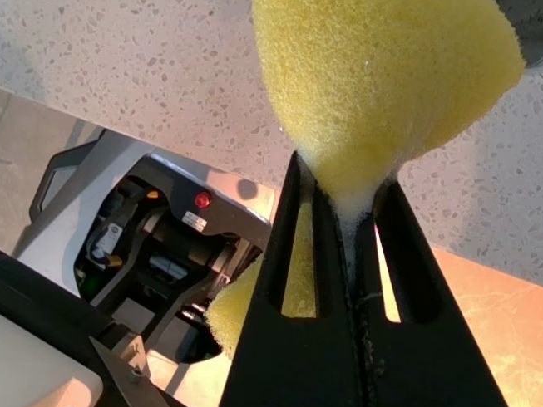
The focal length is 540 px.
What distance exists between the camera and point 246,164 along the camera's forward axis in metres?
0.299

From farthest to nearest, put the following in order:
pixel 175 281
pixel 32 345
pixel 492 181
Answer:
pixel 175 281 → pixel 32 345 → pixel 492 181

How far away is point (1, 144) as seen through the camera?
4.464ft

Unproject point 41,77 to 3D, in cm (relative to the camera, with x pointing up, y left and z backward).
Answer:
(7.3, 13.3, -31.0)

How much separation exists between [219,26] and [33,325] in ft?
0.858

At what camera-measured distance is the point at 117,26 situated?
0.293 m

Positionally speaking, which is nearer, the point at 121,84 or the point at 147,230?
the point at 121,84

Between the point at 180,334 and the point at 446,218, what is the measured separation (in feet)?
3.201

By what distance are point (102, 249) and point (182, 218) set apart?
0.187m

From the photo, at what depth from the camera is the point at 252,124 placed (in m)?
0.292

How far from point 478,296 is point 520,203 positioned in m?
1.021

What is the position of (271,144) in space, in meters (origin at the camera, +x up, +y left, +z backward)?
(0.032, 0.000, -0.293)

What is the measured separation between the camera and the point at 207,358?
1120 mm

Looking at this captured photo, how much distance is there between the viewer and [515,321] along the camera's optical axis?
1.211 m

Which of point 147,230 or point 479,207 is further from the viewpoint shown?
point 147,230

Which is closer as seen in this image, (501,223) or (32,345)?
(501,223)

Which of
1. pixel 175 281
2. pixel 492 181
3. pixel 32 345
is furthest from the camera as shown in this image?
pixel 175 281

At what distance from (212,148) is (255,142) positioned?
2.6cm

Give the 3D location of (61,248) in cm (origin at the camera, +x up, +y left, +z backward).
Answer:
(-9.0, 42.1, -108.6)

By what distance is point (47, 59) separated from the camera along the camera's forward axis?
306 mm

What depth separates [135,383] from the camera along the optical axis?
1.322ft

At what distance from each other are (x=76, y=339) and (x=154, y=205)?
0.665m

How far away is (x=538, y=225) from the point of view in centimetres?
27.8
